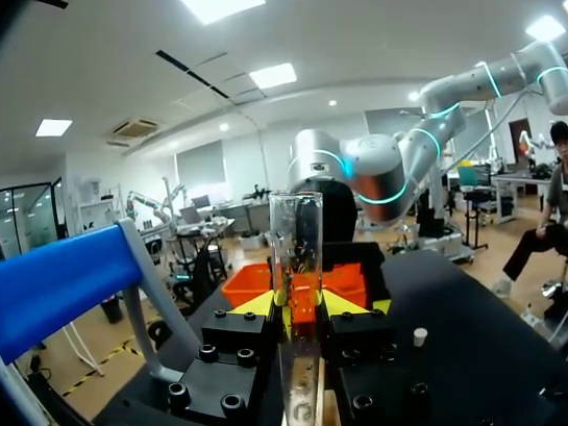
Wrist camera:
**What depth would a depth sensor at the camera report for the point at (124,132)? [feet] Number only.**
10.3

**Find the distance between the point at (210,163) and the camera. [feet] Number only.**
18.3

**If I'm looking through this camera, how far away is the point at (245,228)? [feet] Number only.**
17.9

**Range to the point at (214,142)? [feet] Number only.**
17.9

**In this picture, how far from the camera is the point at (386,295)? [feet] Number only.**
0.7

